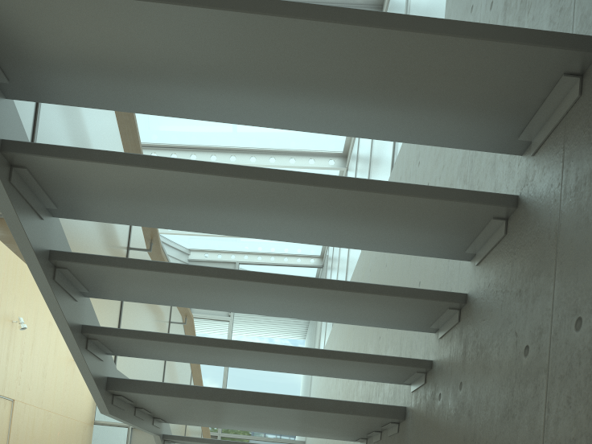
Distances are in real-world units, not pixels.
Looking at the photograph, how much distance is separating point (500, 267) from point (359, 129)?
1.95ft

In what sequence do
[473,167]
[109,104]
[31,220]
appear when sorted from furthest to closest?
1. [473,167]
2. [31,220]
3. [109,104]

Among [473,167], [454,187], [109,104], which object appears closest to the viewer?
[109,104]

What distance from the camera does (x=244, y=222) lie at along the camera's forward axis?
2.44 m

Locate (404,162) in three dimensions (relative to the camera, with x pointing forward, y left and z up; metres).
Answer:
(4.67, -0.69, 0.35)

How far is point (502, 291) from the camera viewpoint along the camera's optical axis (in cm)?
211

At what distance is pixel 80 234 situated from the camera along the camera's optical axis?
297 centimetres

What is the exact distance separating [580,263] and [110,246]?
243 centimetres

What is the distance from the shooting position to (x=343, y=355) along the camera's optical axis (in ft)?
9.57

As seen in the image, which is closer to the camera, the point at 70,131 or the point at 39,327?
the point at 70,131

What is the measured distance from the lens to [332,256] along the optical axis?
41.1ft

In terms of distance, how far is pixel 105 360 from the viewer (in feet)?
10.9

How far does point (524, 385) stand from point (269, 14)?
3.54 ft

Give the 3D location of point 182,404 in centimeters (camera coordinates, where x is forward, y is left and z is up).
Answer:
(360, 62, -95)

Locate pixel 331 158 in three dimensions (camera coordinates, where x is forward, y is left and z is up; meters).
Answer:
(11.27, -0.55, 0.90)

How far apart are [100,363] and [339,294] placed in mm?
1342

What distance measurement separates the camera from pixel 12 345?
10135 millimetres

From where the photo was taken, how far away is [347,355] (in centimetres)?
292

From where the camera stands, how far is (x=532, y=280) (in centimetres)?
187

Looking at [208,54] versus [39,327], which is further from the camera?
[39,327]

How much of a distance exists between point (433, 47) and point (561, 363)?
0.79m

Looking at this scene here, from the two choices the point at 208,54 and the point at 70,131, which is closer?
the point at 208,54

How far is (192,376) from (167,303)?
3.95 m
